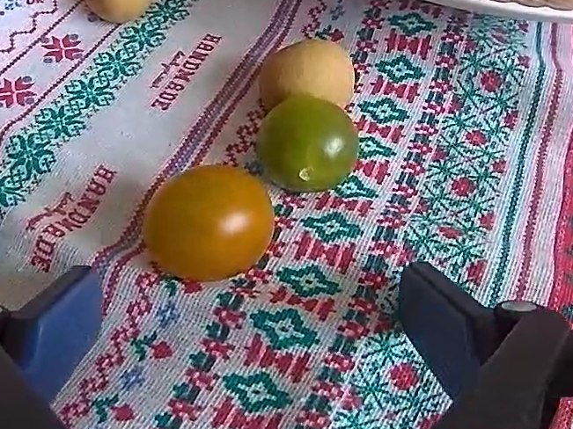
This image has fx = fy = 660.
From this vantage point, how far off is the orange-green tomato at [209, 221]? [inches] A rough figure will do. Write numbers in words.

Six inches.

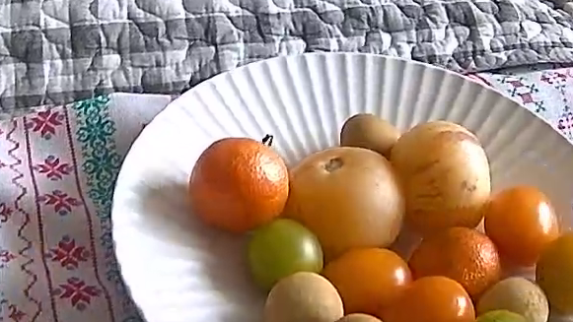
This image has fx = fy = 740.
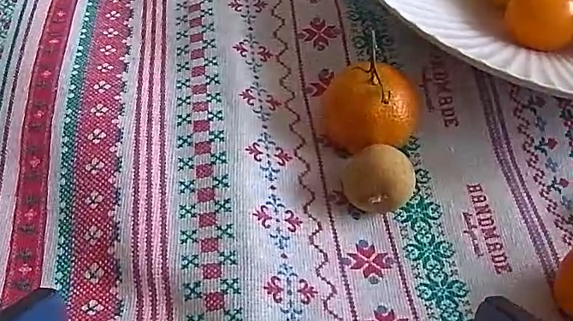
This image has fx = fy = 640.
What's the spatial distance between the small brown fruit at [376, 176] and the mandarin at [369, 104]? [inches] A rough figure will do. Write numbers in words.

One inch.

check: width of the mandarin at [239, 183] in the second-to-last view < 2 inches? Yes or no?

Yes.

